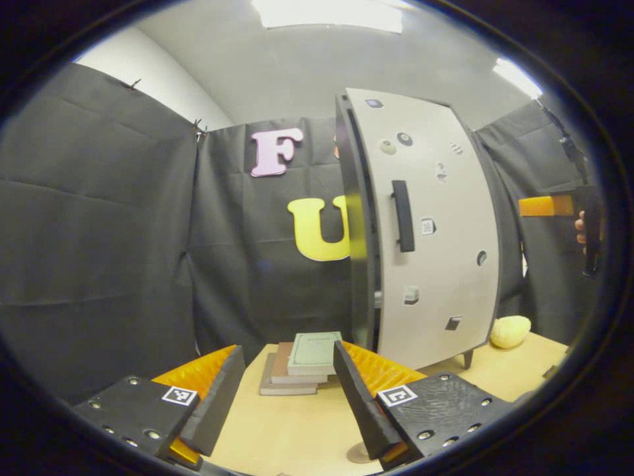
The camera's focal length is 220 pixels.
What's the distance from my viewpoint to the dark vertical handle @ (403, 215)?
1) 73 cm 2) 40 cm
2
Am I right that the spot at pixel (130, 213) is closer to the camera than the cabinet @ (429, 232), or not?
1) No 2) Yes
1
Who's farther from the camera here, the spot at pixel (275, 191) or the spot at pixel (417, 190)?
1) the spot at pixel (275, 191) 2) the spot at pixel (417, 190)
1
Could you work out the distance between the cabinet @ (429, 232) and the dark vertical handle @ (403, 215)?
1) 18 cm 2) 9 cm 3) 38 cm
2
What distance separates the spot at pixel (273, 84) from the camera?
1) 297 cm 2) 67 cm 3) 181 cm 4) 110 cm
3
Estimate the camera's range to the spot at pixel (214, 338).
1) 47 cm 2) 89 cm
2
